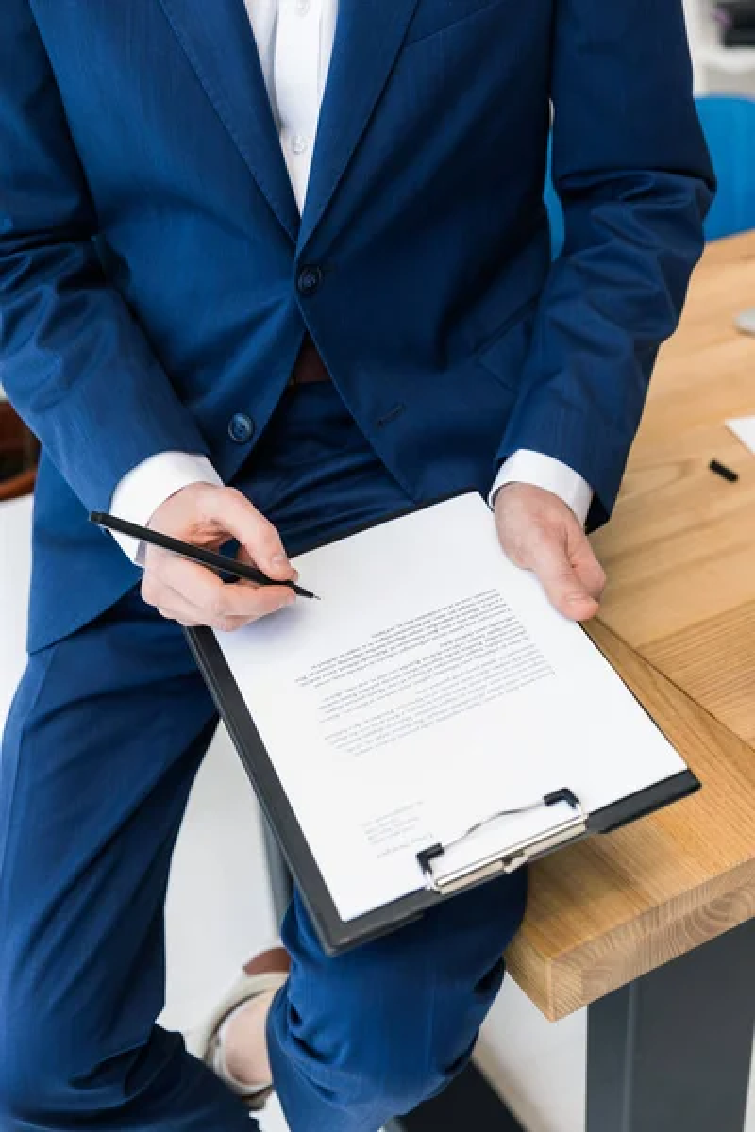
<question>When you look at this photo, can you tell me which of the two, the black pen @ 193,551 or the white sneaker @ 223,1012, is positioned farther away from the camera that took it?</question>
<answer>the white sneaker</answer>
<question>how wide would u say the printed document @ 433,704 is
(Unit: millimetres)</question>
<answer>243 mm</answer>
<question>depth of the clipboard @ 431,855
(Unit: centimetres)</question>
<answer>98.5 cm</answer>
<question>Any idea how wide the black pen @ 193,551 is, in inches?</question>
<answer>0.4 in</answer>
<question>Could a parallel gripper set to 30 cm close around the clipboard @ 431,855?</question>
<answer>yes</answer>
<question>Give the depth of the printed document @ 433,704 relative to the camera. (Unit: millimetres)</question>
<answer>1049 mm</answer>
